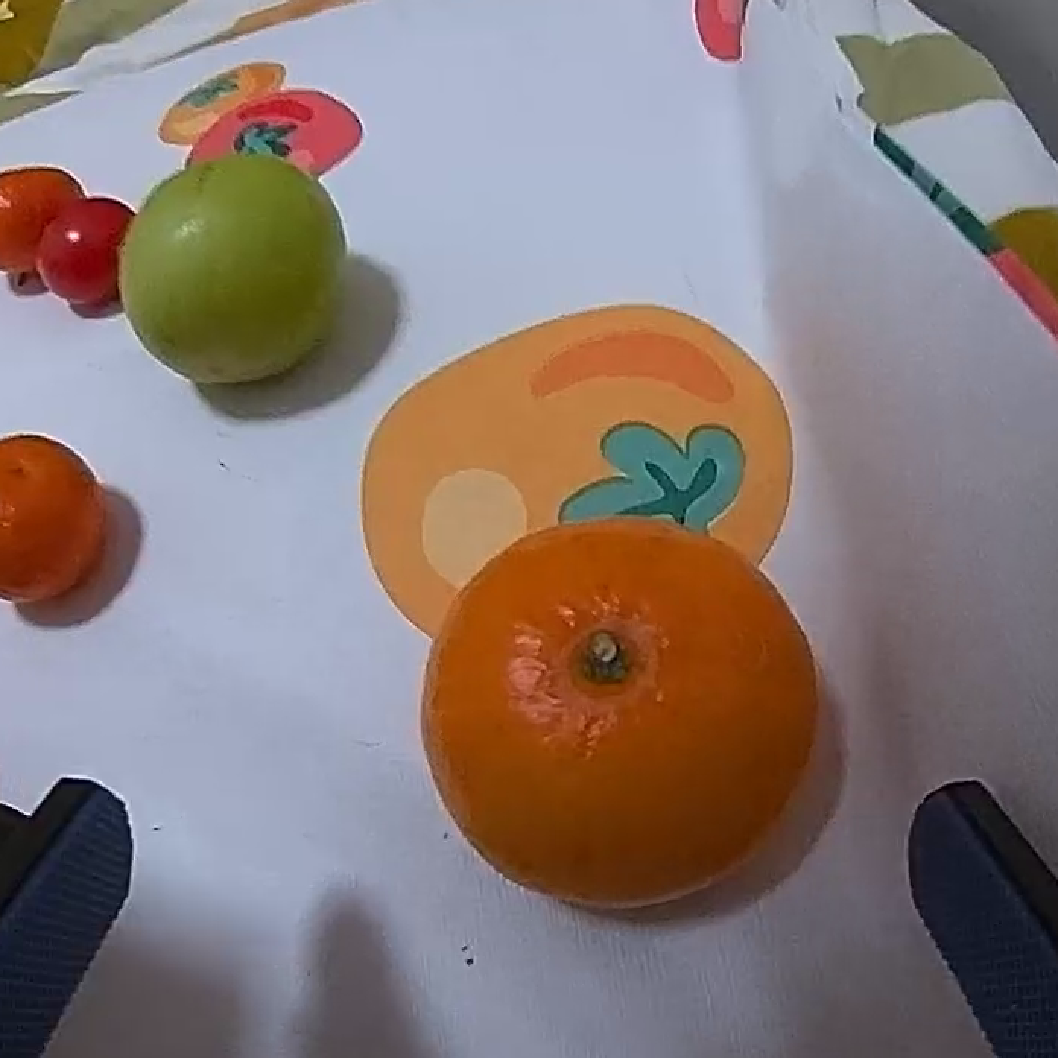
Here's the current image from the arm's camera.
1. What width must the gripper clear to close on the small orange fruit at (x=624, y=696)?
5.5 cm
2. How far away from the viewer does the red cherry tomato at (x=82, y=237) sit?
22.7 cm
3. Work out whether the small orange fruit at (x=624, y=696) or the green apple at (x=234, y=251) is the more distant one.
the green apple
